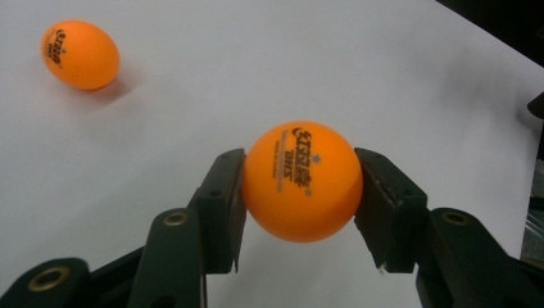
Hey, which is nearer the camera, point [245, 53] or point [44, 143]? Reply in plain English. -> Closer: point [44, 143]
If you measured from the camera, would point [35, 127] or point [257, 89] be closer? Reply in plain English. -> Point [35, 127] is closest.
More than 0.3 metres between the camera and point [60, 161]? Return a boolean. -> false
Can you tell how far point [80, 49] is from the camera? Reply in plain English. -> Its depth is about 0.156 metres.
What's the distance to point [34, 191] from the camera position? Reply in plain English. -> About 0.144 metres.
Find the real distance, not the image one, between point [44, 143] and point [34, 191]. Reply in plain English. -> 0.030 metres
